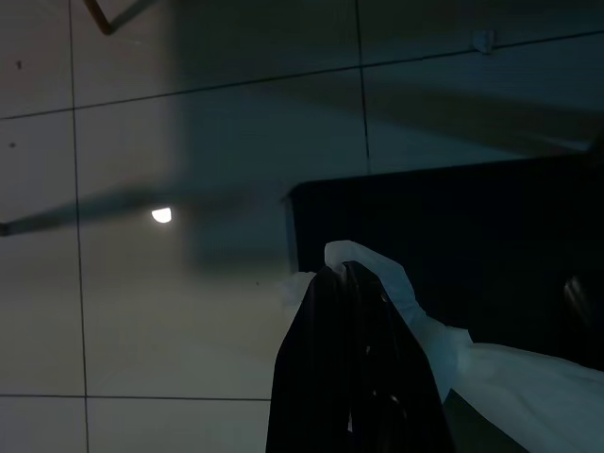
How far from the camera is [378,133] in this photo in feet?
2.19

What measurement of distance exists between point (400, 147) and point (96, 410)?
0.78 metres

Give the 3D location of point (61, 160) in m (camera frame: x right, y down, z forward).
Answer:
(-0.509, -0.140, 0.790)

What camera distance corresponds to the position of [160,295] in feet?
2.43

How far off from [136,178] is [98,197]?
0.302ft

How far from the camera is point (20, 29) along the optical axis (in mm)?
805

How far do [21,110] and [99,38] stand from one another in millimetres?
235

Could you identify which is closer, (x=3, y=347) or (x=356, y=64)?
(x=356, y=64)

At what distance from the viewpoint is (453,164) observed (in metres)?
0.64

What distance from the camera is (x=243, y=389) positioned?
2.301 feet

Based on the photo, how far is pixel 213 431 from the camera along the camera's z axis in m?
0.71

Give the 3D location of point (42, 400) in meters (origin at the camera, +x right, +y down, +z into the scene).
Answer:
(-0.545, 0.357, 0.789)

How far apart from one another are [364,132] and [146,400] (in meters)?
0.66

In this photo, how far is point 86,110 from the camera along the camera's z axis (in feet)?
2.56

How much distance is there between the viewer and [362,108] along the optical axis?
26.60 inches

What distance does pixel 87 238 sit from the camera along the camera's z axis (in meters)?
0.78

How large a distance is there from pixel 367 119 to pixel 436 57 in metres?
0.16

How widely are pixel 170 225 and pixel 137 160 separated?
14.9 centimetres

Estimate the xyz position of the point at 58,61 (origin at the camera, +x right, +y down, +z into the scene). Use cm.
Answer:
(-51.8, -34.8, 79.1)
